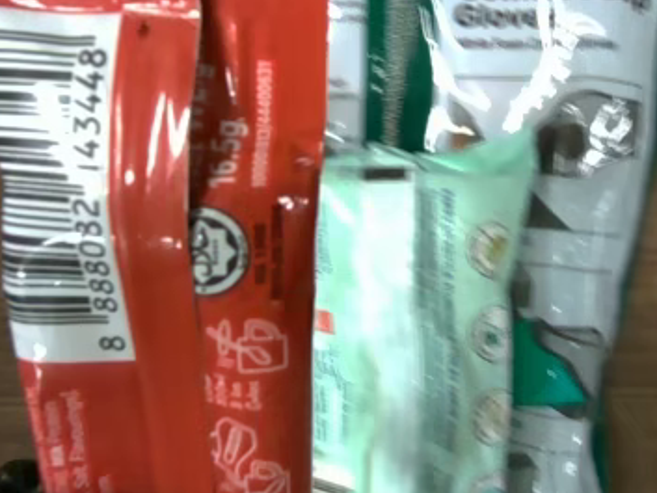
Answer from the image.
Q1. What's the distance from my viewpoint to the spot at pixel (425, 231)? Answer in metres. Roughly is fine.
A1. 0.13 m

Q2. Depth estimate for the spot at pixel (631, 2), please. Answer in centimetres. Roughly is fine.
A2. 14 cm

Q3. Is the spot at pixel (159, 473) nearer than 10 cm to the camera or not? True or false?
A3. true

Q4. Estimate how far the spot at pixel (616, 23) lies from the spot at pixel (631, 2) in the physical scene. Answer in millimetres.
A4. 6 mm

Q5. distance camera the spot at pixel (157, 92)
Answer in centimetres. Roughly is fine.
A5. 7 cm

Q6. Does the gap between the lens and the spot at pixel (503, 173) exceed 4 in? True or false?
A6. true

